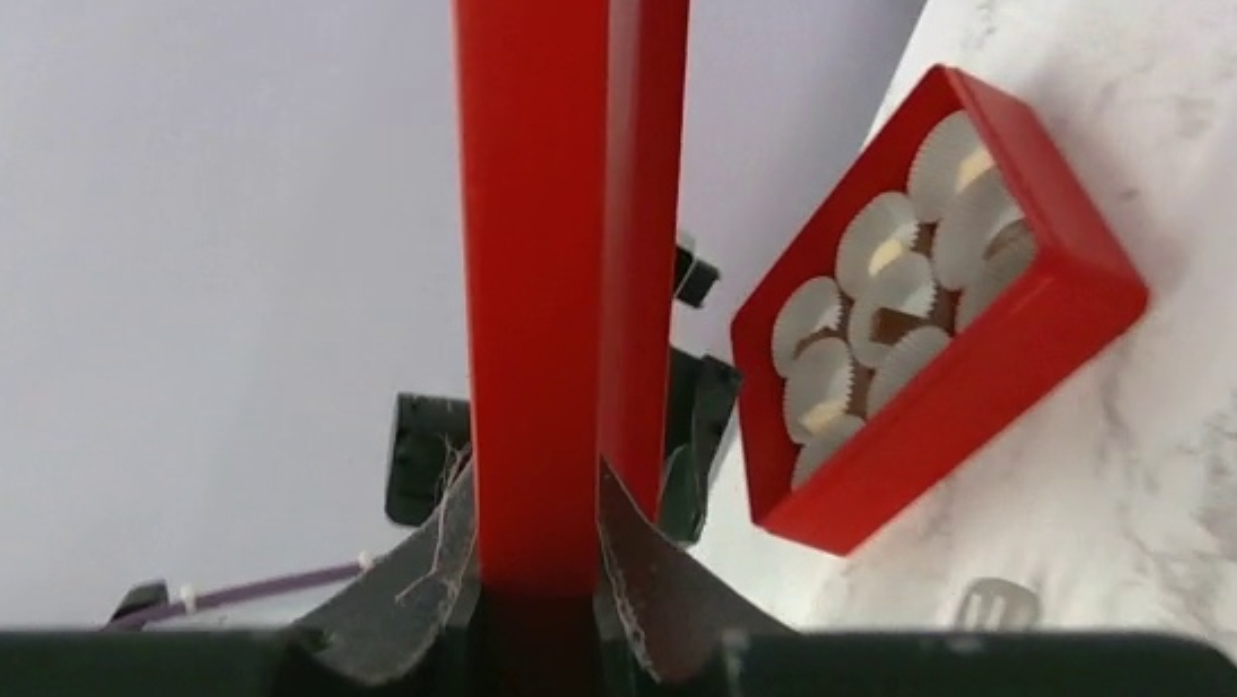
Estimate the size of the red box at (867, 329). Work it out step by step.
True size ≈ 25.9 cm
Endpoints: (742, 432), (1068, 166)
Apparent size = sqrt((1068 - 742)^2 + (432 - 166)^2) = 421 px
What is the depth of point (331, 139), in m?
0.71
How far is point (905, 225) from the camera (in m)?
0.57
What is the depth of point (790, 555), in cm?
61.9
